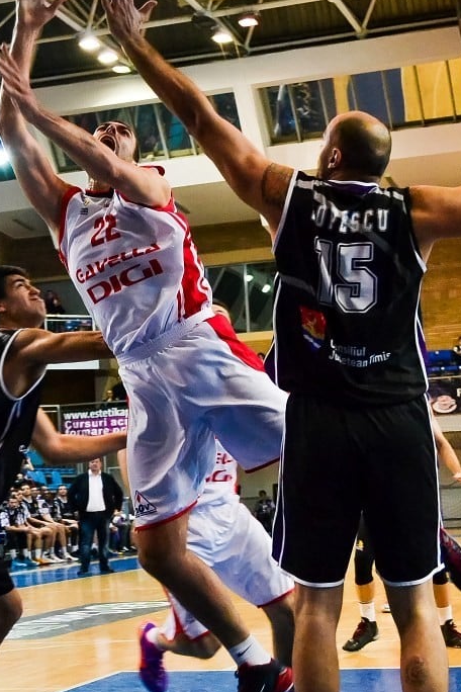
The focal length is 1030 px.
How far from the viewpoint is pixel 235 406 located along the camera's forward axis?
4.16 m

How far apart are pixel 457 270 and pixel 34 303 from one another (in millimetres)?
26308

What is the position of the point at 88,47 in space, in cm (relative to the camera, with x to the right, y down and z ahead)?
(-324, -680, 2360)

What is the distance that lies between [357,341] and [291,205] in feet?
1.66

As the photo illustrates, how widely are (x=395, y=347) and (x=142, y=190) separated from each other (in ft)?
4.15

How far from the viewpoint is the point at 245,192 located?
11.6 ft

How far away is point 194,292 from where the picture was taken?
4.30 meters

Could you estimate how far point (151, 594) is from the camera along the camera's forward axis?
42.0 feet

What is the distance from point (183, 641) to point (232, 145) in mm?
2892

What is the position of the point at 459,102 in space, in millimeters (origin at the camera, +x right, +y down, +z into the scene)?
(5676, -6026, 25800)

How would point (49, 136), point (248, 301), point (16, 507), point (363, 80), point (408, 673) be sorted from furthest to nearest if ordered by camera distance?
point (248, 301)
point (363, 80)
point (16, 507)
point (49, 136)
point (408, 673)

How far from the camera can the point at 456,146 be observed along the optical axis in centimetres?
2589

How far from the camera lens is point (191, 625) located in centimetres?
532

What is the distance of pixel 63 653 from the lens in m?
7.90

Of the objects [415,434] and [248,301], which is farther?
[248,301]

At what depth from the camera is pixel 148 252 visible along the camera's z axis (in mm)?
4152

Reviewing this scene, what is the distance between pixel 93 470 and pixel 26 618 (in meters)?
7.02

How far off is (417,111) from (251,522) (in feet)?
73.1

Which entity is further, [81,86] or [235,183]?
[81,86]

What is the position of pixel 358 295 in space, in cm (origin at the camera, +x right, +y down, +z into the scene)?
(42, -16, 337)

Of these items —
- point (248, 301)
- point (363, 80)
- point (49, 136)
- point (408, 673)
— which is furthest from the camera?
point (248, 301)

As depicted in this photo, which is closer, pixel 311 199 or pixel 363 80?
pixel 311 199

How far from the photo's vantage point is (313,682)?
3.21m
